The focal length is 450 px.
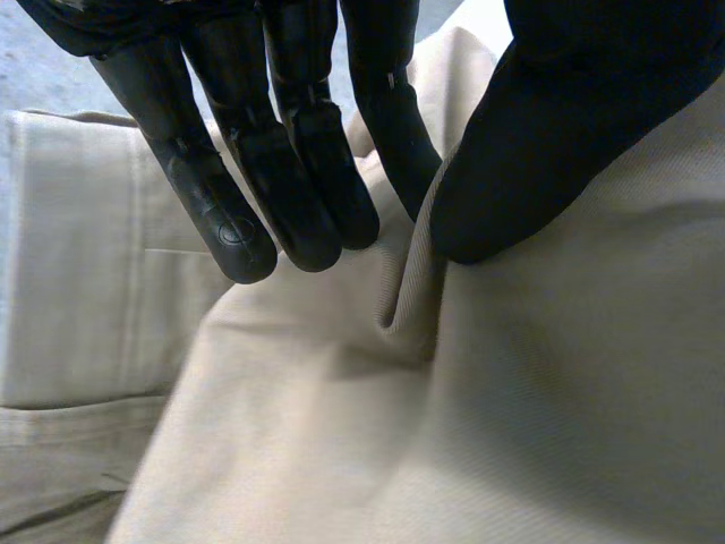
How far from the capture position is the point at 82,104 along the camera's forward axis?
1.715ft

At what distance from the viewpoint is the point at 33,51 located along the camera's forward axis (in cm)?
51.4

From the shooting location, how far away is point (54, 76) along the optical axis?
51.7 cm
